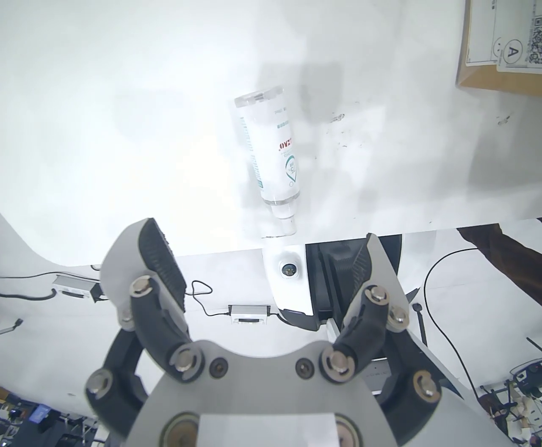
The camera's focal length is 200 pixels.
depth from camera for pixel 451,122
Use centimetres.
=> 18.2 centimetres
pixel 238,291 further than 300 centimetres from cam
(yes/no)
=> no
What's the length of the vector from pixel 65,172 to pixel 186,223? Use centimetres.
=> 14.1 centimetres
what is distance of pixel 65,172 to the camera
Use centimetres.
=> 20.9 centimetres
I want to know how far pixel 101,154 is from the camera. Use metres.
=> 0.200 metres
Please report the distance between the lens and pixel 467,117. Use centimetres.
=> 17.9 centimetres
